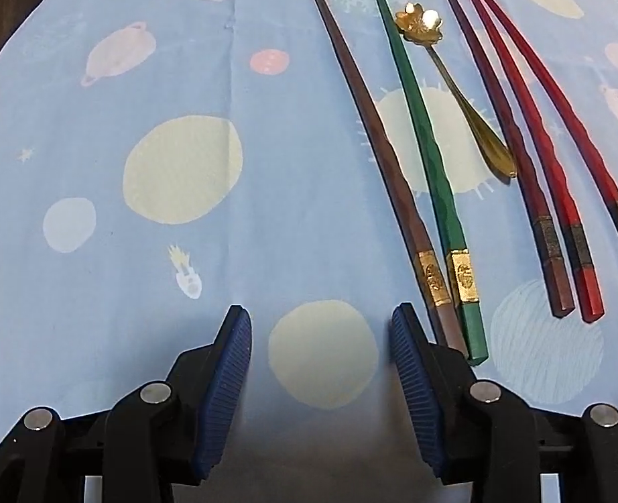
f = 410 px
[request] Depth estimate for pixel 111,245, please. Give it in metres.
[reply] 0.142m.
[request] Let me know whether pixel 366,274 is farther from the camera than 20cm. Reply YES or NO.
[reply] NO.
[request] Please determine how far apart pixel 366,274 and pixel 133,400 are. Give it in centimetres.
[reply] 8.7cm.
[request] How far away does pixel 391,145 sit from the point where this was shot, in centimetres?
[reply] 16.5cm.
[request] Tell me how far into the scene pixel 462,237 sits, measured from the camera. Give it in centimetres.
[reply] 14.5cm.
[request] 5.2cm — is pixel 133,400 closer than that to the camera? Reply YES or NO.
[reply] NO.
